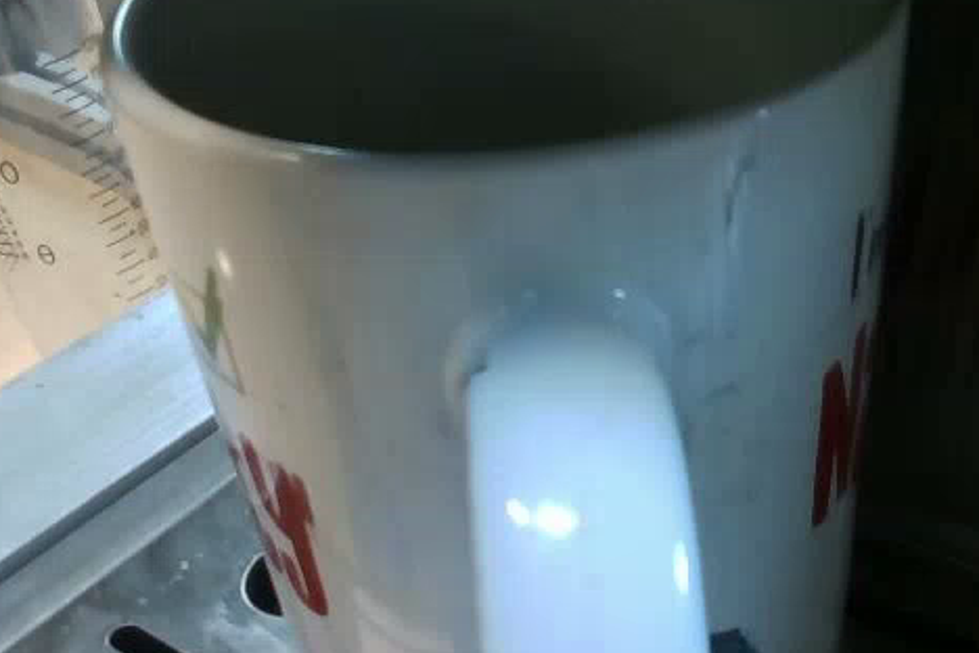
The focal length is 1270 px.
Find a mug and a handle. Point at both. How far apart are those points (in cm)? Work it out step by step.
Mug: pixel (517, 214), depth ≈ 10.6 cm
Handle: pixel (593, 608), depth ≈ 9.0 cm
Offset in the image plane ≈ 3.1 cm
Depth offset = 10.6 - 9.0 = 1.6 cm
Straight-line distance = sqrt(offset in the image plane^2 + depth offset^2) = sqrt(3.1^2 + 1.6^2) = 3.5 cm
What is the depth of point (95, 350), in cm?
27.8
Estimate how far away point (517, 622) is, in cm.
9.0
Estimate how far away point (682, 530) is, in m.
0.095
